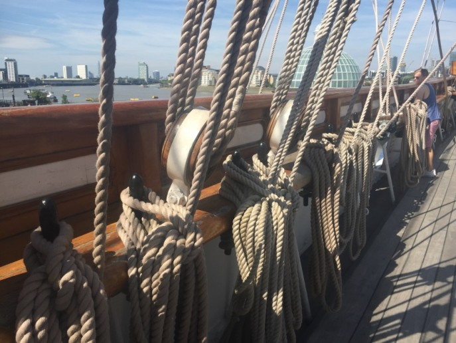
width across the rope coil hanging at (163, 270): 0.18 m
closest to lens, the wooden pulley block at (183, 152) or the rope coil hanging at (163, 270): the rope coil hanging
